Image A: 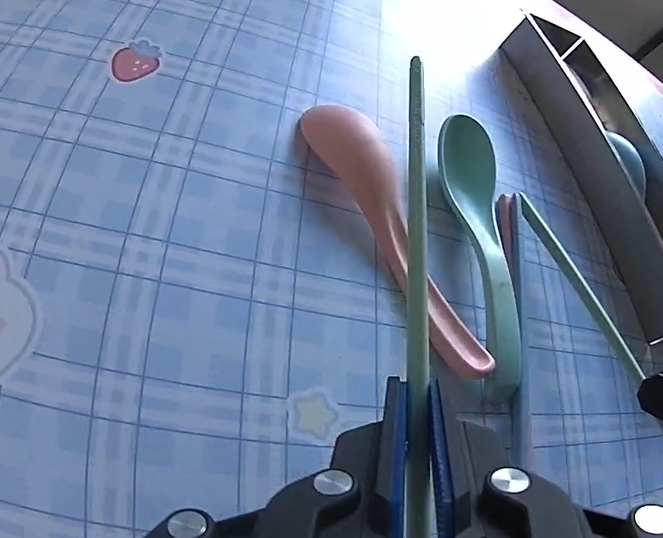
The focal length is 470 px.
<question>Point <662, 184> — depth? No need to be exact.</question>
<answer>301 mm</answer>
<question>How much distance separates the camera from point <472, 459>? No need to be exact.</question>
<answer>82 mm</answer>
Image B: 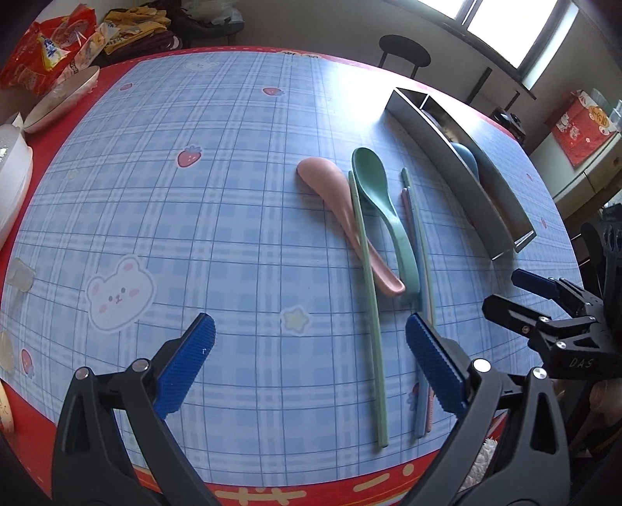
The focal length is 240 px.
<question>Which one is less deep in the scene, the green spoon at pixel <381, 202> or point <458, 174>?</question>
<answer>the green spoon at pixel <381, 202></answer>
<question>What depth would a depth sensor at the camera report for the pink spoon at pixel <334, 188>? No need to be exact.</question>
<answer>190 mm</answer>
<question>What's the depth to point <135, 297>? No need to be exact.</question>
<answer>135 mm</answer>
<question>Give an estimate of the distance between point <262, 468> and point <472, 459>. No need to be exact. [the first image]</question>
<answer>86 mm</answer>
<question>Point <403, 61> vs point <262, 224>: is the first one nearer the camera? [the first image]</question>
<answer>no</answer>
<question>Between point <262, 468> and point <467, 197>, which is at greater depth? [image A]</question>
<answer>point <467, 197></answer>
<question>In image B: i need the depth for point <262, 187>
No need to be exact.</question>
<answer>197 mm</answer>
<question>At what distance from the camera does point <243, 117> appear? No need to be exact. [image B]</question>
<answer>236 mm</answer>
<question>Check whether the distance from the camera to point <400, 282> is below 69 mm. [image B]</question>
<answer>no</answer>
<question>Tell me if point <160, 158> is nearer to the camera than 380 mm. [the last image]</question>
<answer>yes</answer>
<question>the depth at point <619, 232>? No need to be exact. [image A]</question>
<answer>267 mm</answer>
